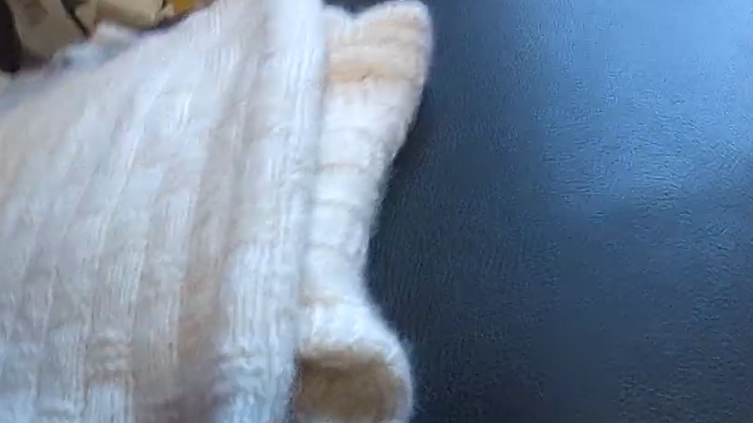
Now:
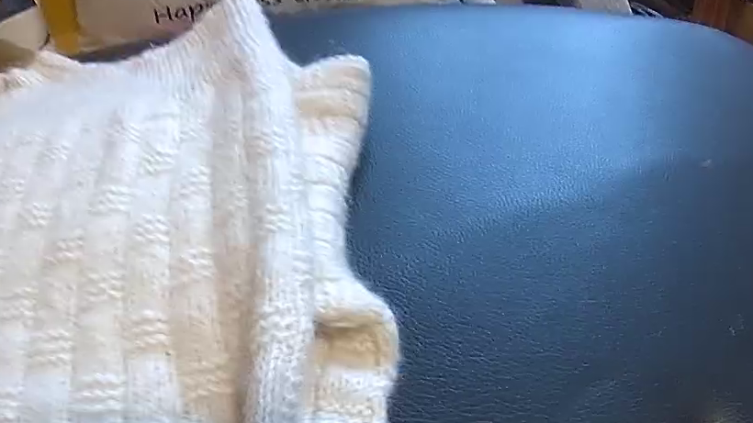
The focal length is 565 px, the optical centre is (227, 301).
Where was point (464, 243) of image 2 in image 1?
[538, 247]
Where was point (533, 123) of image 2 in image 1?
[650, 79]
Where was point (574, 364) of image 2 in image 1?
out of view
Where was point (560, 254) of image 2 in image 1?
[669, 268]
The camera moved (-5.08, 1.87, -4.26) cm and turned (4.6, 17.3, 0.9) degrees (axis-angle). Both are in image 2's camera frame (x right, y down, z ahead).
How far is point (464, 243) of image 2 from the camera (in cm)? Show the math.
Same point in image 1: (538, 247)
Lens distortion: too large to triangulate
Depth by eye ≈ 20.7 cm
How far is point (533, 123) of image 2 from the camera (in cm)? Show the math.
Same point in image 1: (650, 79)
Lens distortion: too large to triangulate
Depth by eye ≈ 24.0 cm
